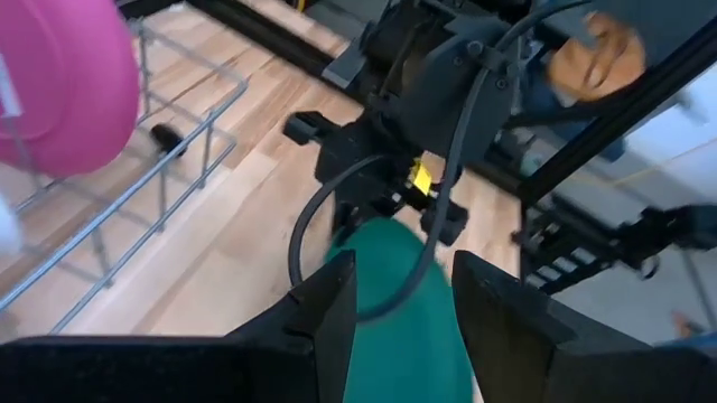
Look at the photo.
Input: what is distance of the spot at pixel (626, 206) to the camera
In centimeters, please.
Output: 227.9
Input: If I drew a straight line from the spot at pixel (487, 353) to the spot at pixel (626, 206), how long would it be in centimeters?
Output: 275.3
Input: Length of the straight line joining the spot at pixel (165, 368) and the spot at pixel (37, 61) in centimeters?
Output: 32.8
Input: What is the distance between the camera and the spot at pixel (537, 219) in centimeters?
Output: 69.3
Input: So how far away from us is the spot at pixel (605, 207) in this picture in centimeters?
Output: 215.5
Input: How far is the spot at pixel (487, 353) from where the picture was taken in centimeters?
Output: 7.9
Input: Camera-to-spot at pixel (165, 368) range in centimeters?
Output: 3.5
